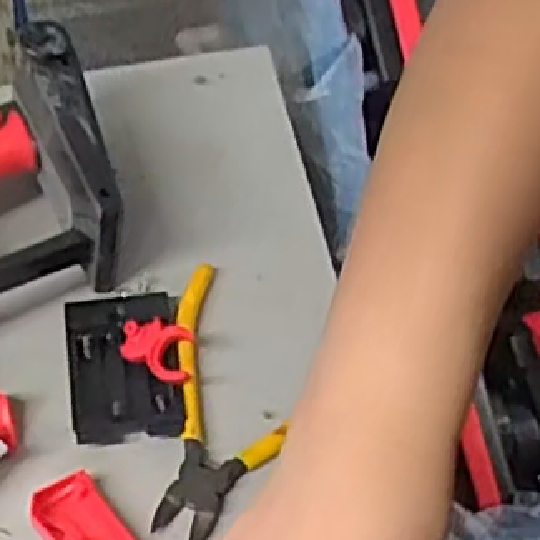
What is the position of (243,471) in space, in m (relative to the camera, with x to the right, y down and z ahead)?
(-0.012, 0.093, 0.433)

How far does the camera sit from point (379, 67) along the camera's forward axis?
0.675 metres

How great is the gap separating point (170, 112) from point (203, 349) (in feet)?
0.566

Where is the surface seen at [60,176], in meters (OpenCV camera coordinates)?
(-0.107, -0.048, 0.477)

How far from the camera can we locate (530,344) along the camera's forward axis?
27.27 inches

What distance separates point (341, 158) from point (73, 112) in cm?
19.7

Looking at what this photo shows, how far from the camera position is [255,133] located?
0.585 m

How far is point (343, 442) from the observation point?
0.316m

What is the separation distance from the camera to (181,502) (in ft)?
1.398

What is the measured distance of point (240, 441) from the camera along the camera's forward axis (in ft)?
1.480

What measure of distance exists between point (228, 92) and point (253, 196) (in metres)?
0.090

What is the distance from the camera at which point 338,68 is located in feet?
2.037

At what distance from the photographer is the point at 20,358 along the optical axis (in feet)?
1.544

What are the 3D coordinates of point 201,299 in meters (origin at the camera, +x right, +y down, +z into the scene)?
(-0.036, 0.016, 0.496)

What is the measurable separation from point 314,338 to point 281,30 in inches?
9.44

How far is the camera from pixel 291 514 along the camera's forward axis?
1.019ft

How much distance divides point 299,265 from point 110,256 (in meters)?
0.104
